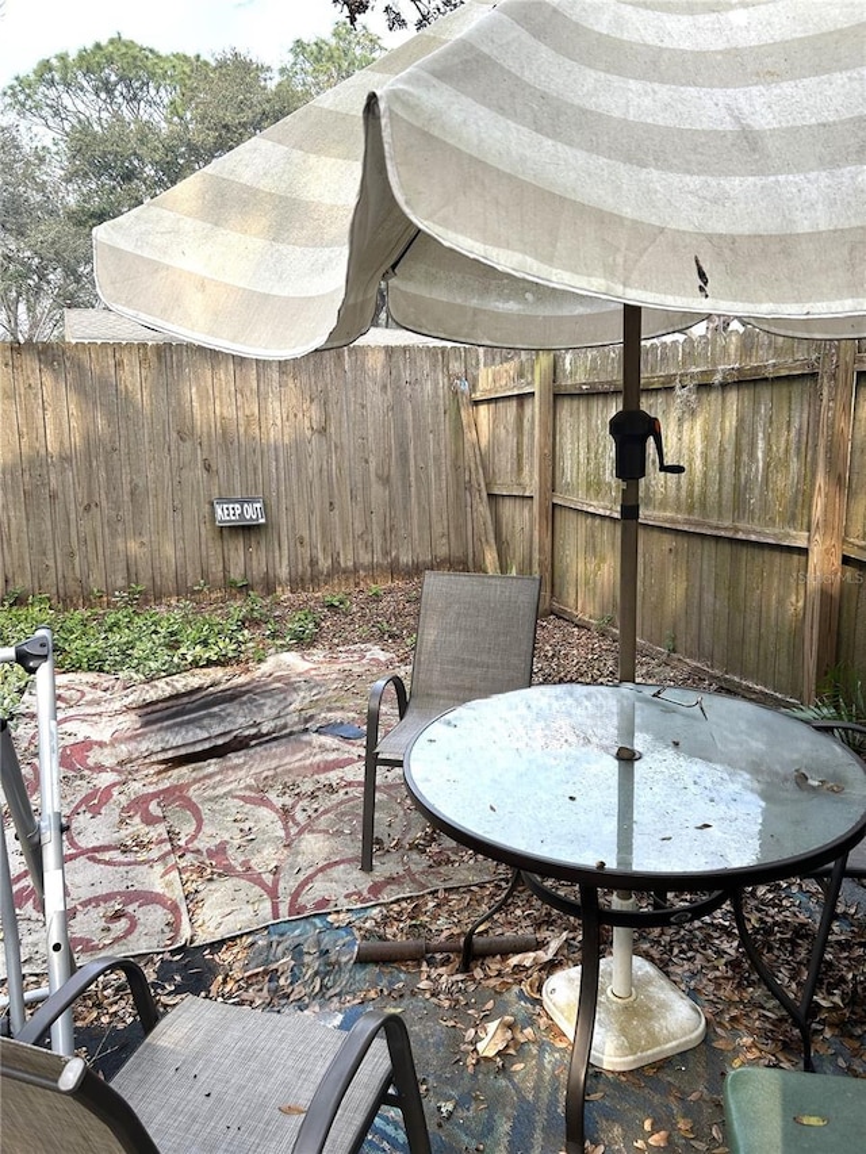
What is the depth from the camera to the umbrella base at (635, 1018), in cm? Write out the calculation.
Edges: (546, 1012), (703, 1013)
Physical size across the view ≈ 38.2 cm
Size in the image = √((703 − 546)² + (1013 − 1012)²) = 157 px
Focal length ≈ 750 px
Depth = focal length × physical size / size in the image = 750 × 38.2 / 157 = 182.5 cm
